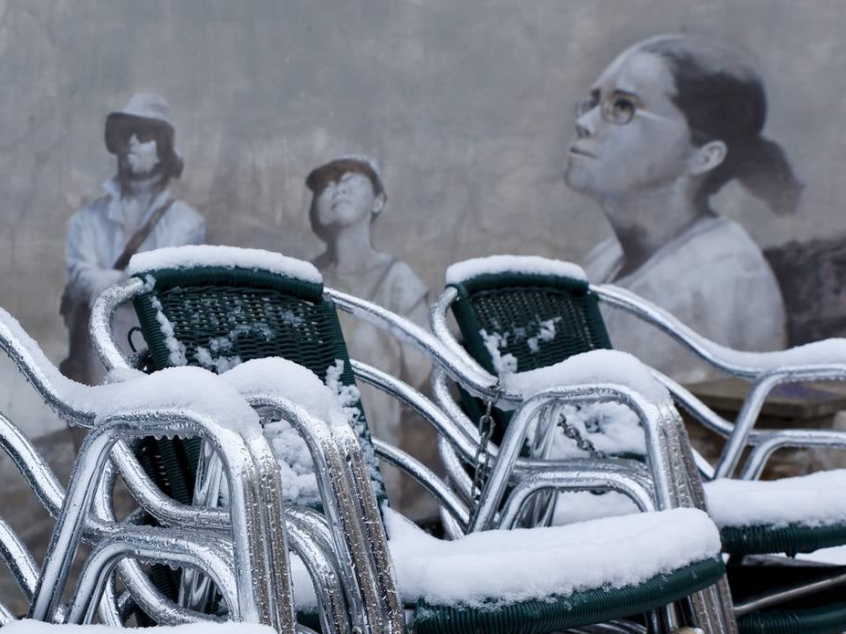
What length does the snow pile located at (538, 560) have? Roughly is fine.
0.5 m

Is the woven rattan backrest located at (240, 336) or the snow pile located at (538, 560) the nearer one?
The snow pile

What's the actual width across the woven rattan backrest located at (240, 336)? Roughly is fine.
0.4 m

